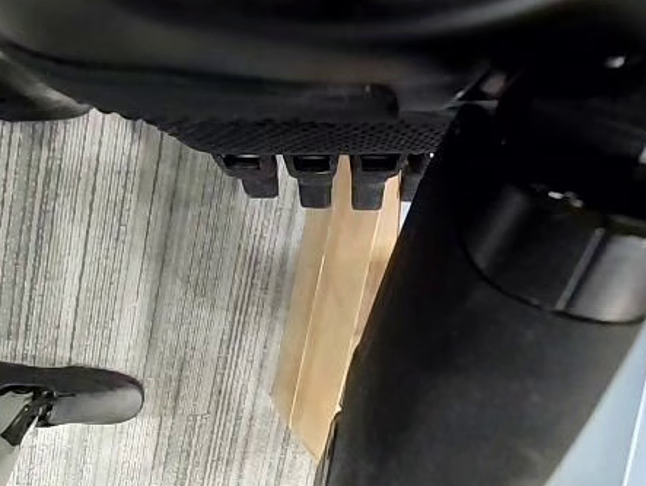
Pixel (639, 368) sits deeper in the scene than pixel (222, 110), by 16 centimetres.
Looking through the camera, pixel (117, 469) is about 63 centimetres away.
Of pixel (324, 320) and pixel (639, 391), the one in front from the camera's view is pixel (639, 391).
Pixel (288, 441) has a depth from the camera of 73 centimetres.
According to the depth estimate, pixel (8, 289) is 55 centimetres from the camera.
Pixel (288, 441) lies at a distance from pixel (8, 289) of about 45 centimetres.
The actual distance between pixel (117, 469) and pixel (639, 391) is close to 64 centimetres.
